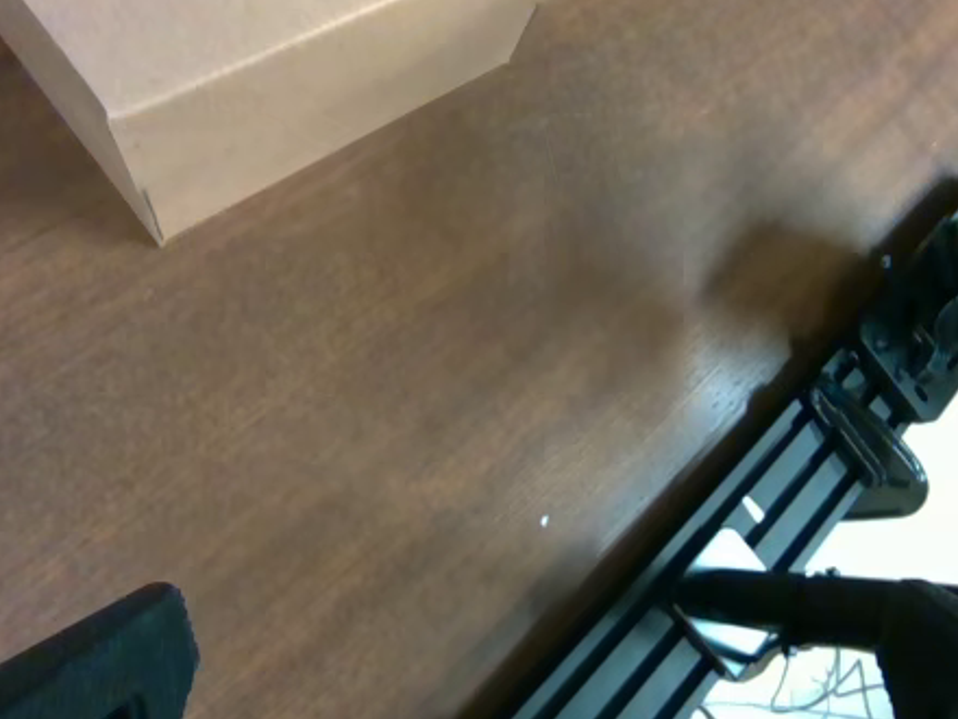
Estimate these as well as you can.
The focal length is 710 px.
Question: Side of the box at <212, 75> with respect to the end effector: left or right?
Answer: left

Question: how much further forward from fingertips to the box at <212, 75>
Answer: 14.8cm

